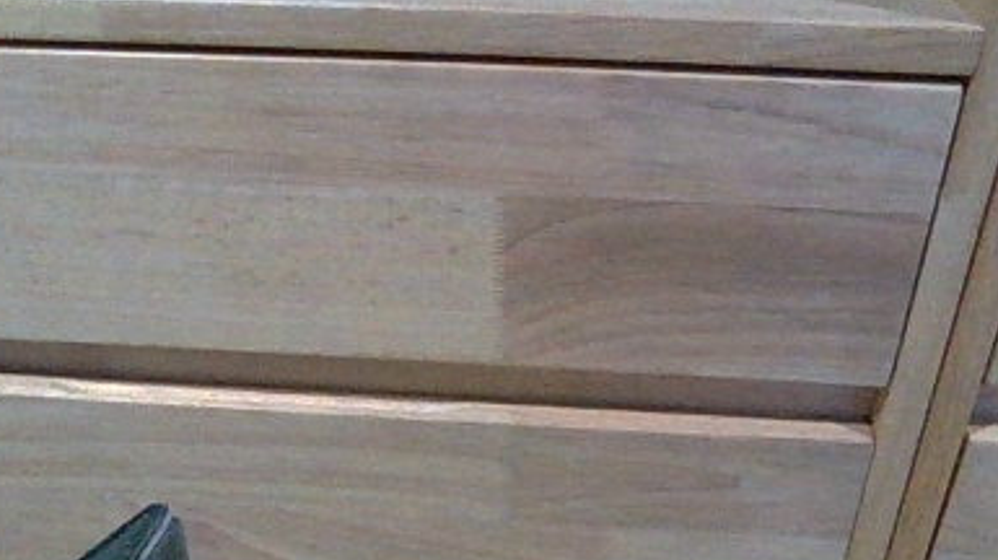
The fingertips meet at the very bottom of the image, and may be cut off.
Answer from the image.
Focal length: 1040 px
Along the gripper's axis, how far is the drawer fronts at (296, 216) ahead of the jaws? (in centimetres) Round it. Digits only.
30
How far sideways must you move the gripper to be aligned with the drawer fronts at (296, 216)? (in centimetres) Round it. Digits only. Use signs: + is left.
9
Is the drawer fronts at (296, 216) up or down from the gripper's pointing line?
down
